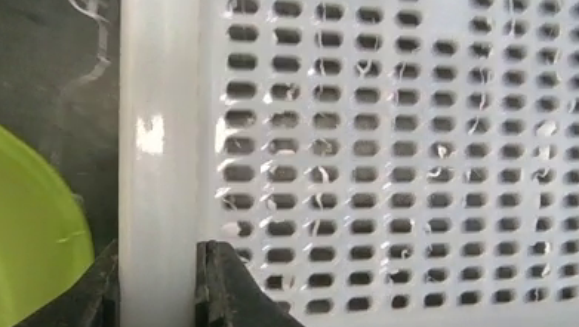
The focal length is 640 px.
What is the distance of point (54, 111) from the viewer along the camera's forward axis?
240mm

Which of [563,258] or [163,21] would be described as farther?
[563,258]

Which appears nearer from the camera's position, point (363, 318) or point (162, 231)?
point (162, 231)

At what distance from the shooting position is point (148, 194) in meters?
0.124

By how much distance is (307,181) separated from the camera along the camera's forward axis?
9.49 inches

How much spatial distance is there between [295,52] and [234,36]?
0.024 meters

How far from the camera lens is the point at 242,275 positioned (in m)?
0.114

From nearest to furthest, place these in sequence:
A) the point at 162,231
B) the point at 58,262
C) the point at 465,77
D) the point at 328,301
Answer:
the point at 162,231 < the point at 58,262 < the point at 328,301 < the point at 465,77

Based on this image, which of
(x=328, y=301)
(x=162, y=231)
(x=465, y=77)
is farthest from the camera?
(x=465, y=77)

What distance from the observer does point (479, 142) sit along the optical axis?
27.3cm

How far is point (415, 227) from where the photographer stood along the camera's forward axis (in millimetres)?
259

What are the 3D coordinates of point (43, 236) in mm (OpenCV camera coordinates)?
(-79, 23, 198)

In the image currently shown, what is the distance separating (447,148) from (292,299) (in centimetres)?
9.0

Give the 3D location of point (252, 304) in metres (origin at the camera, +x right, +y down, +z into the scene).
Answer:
(-0.006, 0.022, 0.099)

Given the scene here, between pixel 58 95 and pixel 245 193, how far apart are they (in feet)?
0.274

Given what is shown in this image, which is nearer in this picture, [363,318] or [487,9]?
[363,318]

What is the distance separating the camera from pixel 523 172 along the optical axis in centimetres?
27.7

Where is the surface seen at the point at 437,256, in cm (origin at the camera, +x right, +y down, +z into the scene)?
(5.8, 3.8, 26.6)

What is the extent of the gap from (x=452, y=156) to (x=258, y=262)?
0.302 ft

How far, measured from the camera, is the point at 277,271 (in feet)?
0.759

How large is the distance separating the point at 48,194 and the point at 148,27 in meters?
0.106

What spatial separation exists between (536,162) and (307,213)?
10.4 cm

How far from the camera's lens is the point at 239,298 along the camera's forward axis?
10.2cm
